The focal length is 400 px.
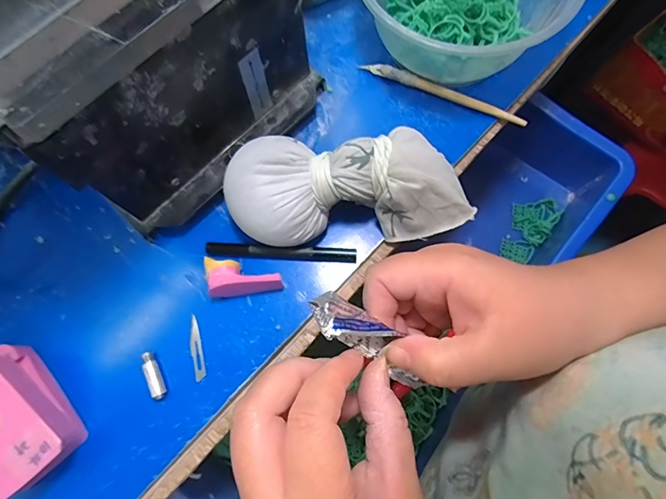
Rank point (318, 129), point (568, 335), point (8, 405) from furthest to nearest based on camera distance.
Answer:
1. point (318, 129)
2. point (8, 405)
3. point (568, 335)

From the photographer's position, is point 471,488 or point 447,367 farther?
point 471,488

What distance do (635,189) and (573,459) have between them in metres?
0.627

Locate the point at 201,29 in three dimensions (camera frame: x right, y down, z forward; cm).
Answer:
(-5.9, -9.8, 18.0)

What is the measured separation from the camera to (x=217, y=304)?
0.818ft

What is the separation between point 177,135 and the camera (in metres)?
0.221

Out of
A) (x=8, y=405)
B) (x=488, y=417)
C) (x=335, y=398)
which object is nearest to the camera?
(x=335, y=398)

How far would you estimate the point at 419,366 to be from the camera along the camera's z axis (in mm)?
175

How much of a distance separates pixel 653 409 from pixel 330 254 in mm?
168

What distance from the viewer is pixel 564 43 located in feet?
0.959

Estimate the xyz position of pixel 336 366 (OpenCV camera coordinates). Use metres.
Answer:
(0.002, 0.047, 0.161)

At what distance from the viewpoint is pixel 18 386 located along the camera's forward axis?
0.209 metres

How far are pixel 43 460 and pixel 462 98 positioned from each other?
32.3 cm

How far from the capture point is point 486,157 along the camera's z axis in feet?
1.334

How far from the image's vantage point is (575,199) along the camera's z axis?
39.9 centimetres

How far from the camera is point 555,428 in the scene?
17.7cm

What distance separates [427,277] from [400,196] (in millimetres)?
59

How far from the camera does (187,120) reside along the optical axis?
0.218 m

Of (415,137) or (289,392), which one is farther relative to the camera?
(415,137)

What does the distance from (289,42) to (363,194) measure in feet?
0.327

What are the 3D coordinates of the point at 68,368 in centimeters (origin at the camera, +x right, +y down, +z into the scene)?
(-15.9, 7.2, 24.2)

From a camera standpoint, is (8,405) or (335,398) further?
(8,405)

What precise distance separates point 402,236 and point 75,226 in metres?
0.214
